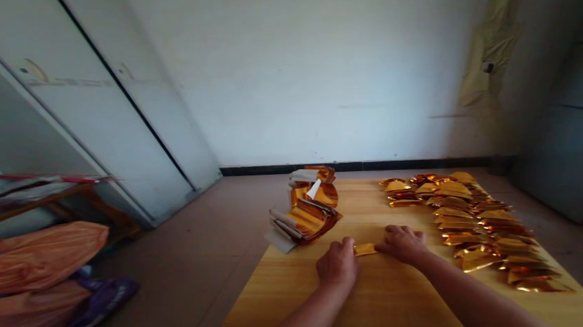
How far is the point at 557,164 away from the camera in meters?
0.93

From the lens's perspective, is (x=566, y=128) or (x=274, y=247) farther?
(x=566, y=128)

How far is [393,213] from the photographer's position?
53.7 centimetres

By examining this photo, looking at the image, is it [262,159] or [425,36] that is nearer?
[425,36]

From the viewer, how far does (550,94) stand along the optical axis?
0.92 metres

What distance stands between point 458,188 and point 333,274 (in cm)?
48.2

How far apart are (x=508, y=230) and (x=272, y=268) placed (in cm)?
54.1

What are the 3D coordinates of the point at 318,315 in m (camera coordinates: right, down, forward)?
(0.038, 0.285, 0.294)

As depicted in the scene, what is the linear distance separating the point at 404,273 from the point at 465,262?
12.6cm

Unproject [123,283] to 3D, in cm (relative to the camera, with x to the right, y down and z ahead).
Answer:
(-70.4, 70.0, 113.5)

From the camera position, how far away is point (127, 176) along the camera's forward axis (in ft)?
5.11

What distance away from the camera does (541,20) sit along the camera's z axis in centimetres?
95.3

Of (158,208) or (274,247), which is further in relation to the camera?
(158,208)

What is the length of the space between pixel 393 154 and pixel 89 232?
190.0cm

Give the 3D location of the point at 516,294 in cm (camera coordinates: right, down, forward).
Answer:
(36.4, 28.8, 26.7)

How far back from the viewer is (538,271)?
0.29m

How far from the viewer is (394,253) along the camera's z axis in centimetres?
36.8

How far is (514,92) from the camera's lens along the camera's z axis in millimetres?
1128

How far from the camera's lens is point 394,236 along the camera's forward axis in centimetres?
40.5

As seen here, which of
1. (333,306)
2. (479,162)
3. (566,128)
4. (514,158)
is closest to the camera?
(333,306)

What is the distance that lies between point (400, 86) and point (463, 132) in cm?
69.1

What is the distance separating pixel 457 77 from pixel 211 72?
1686 millimetres

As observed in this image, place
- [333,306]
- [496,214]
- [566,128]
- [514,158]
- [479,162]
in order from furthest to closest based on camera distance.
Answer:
[479,162], [514,158], [566,128], [496,214], [333,306]
